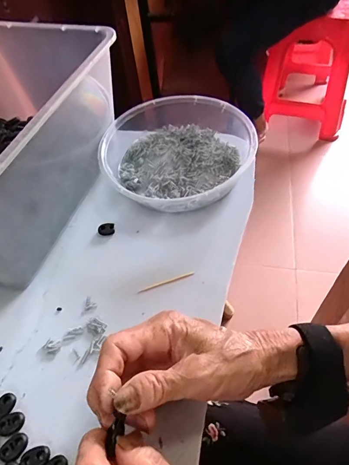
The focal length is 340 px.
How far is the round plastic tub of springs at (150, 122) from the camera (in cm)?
42.4
